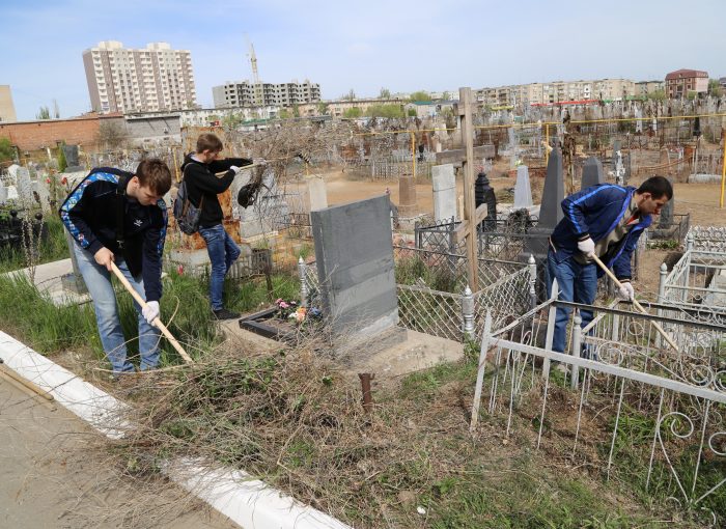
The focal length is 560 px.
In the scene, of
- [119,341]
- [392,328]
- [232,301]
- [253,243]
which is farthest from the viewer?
[253,243]

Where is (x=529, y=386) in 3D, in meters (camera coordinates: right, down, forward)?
(1.06, 0.77, 3.57)

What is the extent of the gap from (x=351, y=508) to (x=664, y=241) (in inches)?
337

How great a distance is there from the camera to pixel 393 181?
22.8 metres

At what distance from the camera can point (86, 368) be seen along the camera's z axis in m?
3.78

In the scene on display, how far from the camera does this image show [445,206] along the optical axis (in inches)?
401

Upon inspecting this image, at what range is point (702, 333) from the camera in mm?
4277

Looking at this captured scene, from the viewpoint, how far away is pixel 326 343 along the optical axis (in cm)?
391

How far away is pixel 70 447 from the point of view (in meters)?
3.14

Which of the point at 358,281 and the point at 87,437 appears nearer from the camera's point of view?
the point at 87,437

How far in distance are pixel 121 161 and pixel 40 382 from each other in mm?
20123

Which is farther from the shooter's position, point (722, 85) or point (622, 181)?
point (722, 85)

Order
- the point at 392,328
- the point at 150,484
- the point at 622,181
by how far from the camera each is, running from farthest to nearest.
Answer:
the point at 622,181
the point at 392,328
the point at 150,484

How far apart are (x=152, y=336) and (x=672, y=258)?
764cm

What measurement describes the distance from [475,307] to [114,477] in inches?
134

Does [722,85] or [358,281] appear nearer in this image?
[358,281]

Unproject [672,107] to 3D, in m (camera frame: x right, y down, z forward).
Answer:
(15.78, -8.01, 28.70)

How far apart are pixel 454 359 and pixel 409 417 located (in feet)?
3.74

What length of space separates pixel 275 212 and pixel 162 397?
7.20m

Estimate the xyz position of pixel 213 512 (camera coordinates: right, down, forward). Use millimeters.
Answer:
(-687, 1139, 2582)

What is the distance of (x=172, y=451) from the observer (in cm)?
281

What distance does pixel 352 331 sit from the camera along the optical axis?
173 inches

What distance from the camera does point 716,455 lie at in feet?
8.79
